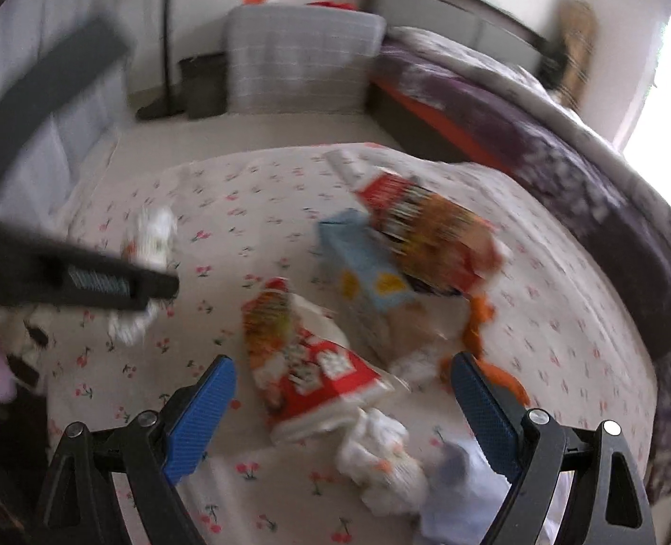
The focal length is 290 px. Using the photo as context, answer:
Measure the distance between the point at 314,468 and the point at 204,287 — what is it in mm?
157

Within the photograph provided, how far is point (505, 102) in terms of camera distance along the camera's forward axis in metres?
0.63

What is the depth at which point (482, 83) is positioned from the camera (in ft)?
2.46

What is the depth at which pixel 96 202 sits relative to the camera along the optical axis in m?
0.27

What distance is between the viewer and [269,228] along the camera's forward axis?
0.27 m

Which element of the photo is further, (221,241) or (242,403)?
(221,241)

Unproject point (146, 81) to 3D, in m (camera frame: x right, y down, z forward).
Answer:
(-1.062, -1.073, 1.122)

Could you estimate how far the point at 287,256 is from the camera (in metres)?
0.25

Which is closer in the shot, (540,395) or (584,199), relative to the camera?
(540,395)

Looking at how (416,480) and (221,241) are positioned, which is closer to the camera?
(416,480)

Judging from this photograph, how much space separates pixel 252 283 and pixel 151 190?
197mm

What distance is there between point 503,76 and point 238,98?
1045mm

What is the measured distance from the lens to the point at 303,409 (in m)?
0.13

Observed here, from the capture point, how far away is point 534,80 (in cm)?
128.3

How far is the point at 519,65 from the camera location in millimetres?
1339

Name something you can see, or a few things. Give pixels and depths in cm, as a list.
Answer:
- white paper wad (382, 469): 12.1 cm
- pale-blue wad (463, 502): 9.9 cm
- noodle cup (302, 369): 14.1 cm
- carton (373, 279): 17.6 cm

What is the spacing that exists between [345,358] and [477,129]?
0.72 metres

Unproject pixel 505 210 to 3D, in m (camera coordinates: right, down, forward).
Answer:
(0.234, -0.087, 0.349)
